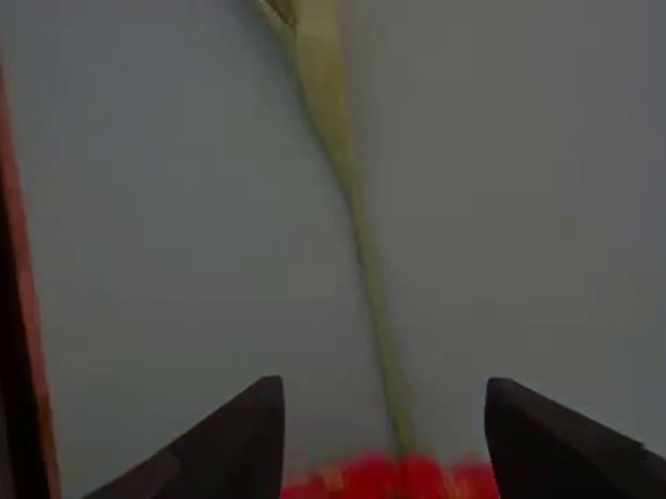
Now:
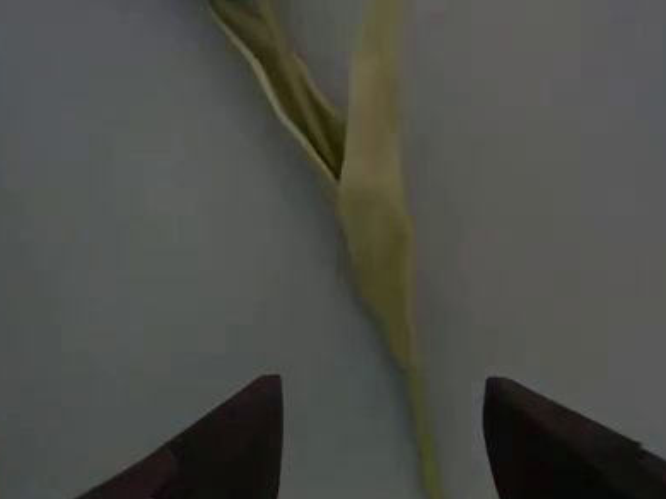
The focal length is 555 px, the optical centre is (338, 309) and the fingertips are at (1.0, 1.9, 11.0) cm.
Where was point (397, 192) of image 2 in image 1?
[333, 34]
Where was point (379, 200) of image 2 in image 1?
[322, 39]
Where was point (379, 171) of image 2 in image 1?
[321, 19]
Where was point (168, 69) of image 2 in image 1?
out of view
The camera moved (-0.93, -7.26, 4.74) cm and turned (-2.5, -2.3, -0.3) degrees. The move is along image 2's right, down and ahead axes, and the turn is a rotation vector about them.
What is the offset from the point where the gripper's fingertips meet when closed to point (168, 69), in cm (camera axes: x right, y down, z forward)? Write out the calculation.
Same point in image 1: out of view, so can't triangulate
Depth ≈ 16.7 cm
Right of the camera = (x - centre x) × depth / focal length = (168 - 338) × 16.7 / 555 = -5.1 cm
Down from the camera = (y - centre y) × depth / focal length = (69 - 309) × 16.7 / 555 = -7.2 cm
From the fingertips = (right, down, depth) - fingertips = (-5.1, -7.2, 16.7) - (1.0, 1.9, 11.0) = (-6.1, -9.1, 5.7) cm
Between the fingers? no
